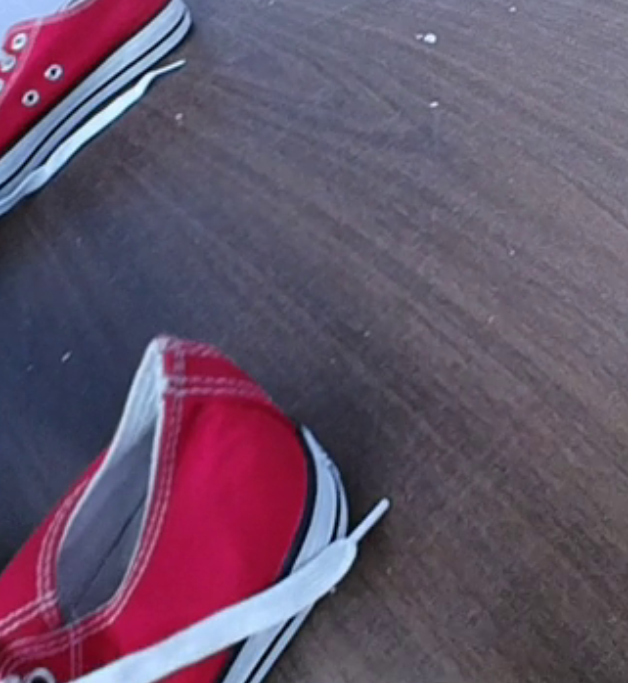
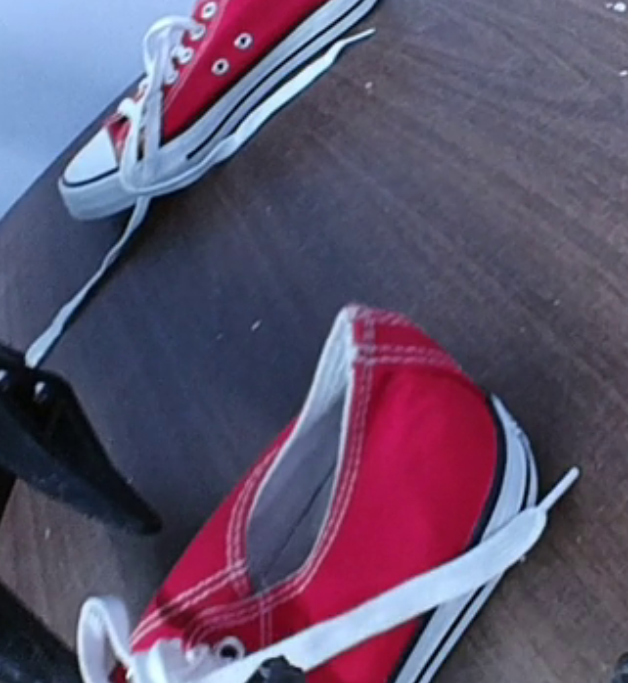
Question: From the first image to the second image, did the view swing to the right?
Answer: no

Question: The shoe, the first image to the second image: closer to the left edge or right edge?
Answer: right edge

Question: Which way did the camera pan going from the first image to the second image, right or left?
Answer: left

